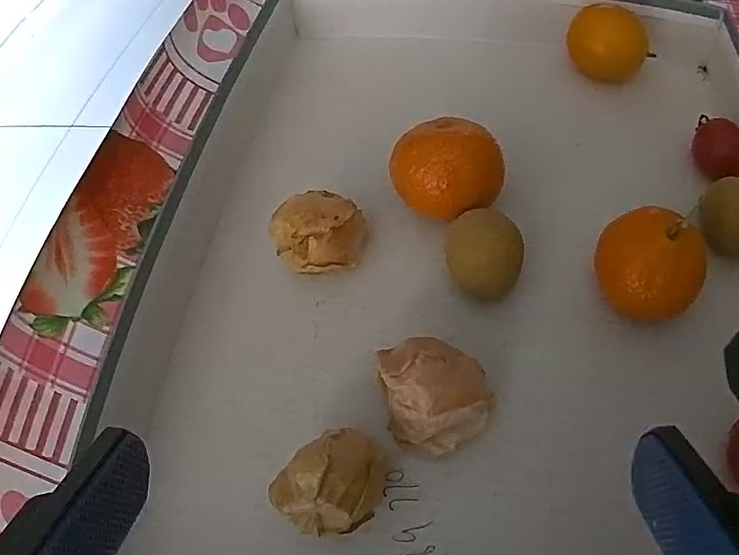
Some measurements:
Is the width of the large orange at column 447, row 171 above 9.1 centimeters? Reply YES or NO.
NO.
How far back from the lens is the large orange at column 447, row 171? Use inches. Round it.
7 inches.
